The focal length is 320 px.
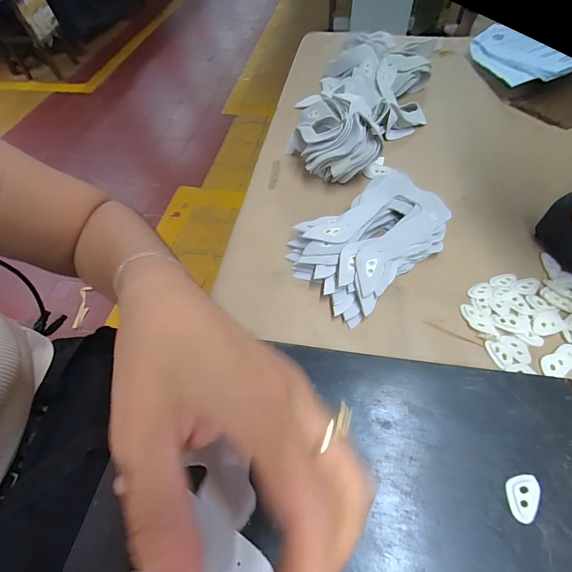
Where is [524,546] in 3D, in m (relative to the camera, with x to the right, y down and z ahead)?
(0.132, 0.144, 0.175)

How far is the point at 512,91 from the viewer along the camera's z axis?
44.8cm

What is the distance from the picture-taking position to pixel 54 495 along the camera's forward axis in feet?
0.846

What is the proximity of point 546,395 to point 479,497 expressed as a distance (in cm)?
8.5

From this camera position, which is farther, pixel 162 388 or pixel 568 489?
pixel 568 489

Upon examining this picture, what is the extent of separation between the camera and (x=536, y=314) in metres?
0.273

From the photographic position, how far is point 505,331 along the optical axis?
26.8 centimetres

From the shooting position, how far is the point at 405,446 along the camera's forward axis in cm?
20.6

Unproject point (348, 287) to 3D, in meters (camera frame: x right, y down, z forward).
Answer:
(0.055, 0.001, 0.280)

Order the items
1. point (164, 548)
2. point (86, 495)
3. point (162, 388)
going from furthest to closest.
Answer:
point (86, 495) → point (162, 388) → point (164, 548)

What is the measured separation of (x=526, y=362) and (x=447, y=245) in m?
0.130

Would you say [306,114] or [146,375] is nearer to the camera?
[146,375]

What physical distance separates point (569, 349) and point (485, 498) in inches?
5.84

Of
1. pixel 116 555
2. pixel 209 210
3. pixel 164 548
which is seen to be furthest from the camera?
pixel 209 210

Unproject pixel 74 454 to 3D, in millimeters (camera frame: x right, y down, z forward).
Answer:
(-183, 146, 274)

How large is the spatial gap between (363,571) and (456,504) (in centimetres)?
6.6

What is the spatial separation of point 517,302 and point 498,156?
0.823ft

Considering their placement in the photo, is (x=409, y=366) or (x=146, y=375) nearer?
(x=146, y=375)

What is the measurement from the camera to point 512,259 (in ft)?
1.084

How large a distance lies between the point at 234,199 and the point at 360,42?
3.515ft

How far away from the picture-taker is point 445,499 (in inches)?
7.46

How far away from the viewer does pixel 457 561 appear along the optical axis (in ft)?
0.568

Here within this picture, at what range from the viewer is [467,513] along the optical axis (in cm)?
18.5
